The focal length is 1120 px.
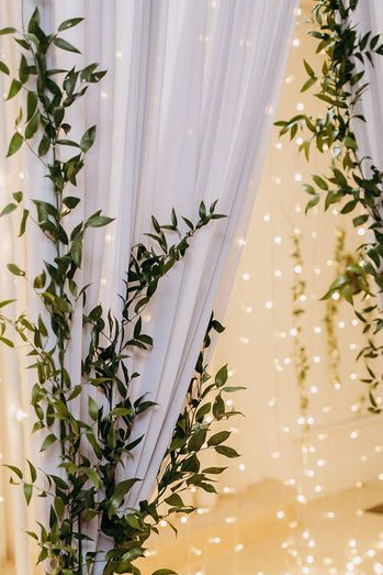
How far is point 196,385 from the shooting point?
8.25ft

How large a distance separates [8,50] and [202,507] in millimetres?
2245

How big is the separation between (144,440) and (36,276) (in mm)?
428

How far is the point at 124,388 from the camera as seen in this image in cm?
228

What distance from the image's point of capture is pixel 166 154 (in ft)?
7.83

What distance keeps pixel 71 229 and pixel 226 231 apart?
408 millimetres

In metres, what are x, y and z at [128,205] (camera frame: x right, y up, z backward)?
(-0.13, 0.16, -2.30)

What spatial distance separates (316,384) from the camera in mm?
5805

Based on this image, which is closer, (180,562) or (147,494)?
(147,494)

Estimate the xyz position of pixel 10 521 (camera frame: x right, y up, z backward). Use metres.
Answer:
(-0.72, -0.92, -4.40)

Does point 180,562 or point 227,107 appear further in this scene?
point 180,562

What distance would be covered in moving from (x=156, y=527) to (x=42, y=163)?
2.68 feet

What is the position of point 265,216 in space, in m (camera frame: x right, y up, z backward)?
(0.36, 0.35, -5.58)

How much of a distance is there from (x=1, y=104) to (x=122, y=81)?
0.86 m

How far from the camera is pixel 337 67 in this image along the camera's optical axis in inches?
121

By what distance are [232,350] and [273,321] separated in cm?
37

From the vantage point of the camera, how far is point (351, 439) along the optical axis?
6.05 metres

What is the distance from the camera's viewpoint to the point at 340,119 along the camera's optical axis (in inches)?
122

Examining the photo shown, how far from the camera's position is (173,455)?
7.87 ft

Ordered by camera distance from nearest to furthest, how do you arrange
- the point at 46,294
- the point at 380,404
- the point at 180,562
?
the point at 46,294
the point at 180,562
the point at 380,404

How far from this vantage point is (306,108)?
580 cm

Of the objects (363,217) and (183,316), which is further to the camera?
(363,217)

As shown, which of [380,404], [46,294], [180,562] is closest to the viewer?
[46,294]
